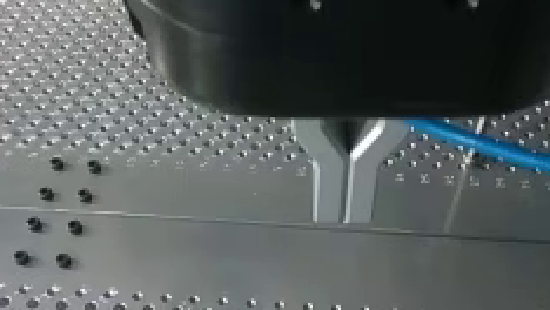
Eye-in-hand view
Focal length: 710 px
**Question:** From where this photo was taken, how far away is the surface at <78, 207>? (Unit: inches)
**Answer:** 21.8 inches

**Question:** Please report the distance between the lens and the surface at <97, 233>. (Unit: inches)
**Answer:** 21.1 inches

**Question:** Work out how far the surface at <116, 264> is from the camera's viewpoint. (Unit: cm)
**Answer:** 51.9 centimeters

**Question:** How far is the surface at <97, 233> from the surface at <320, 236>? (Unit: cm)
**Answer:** 16.8 centimeters

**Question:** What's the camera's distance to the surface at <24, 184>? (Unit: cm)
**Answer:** 56.8 centimeters

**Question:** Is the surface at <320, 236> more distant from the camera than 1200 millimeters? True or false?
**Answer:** false

